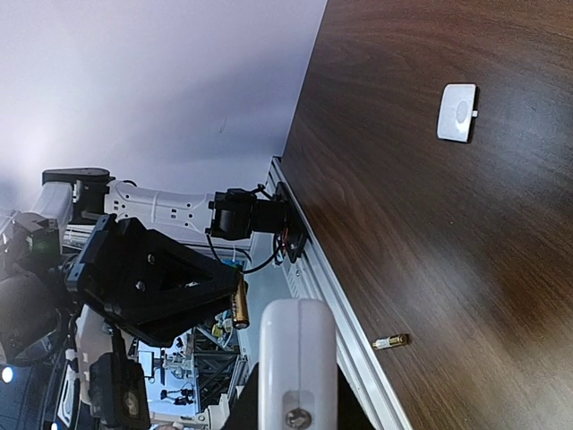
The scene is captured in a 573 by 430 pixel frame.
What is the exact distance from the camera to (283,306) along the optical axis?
6.2cm

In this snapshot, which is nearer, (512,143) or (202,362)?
(512,143)

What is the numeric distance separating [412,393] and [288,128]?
1.972 feet

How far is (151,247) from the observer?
0.634ft

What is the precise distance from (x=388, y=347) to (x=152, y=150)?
641 millimetres

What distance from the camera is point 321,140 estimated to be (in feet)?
1.594

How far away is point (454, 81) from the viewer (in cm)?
22.3

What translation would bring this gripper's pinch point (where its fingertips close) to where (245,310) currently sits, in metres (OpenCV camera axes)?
(-0.029, 0.005, 0.088)

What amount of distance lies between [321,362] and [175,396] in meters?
3.602

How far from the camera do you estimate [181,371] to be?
280.2cm

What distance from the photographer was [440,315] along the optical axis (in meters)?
0.219

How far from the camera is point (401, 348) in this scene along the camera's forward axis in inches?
10.06

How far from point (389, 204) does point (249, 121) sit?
17.98 inches

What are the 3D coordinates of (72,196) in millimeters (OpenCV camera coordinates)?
(-360, -27, 410)

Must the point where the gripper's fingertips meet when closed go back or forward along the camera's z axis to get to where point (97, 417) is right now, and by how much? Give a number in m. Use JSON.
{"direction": "forward", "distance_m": 0.028}

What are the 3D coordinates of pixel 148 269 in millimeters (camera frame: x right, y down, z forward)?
(-95, 37, 185)

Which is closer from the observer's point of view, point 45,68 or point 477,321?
point 477,321

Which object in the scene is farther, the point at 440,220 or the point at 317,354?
the point at 440,220

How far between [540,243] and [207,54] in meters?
0.641

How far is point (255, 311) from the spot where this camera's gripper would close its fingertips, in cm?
70.1

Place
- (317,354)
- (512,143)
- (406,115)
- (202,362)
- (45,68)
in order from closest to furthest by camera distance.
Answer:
(317,354), (512,143), (406,115), (45,68), (202,362)

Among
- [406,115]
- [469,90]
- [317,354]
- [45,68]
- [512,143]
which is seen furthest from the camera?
[45,68]

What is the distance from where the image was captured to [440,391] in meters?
0.199

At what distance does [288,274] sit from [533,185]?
1.488 feet

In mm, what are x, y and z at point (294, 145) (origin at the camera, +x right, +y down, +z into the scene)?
(7, -139, 616)

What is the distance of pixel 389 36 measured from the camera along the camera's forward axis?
0.318 metres

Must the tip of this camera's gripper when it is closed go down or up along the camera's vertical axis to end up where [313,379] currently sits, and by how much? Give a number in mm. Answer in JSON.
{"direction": "up", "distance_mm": 22}
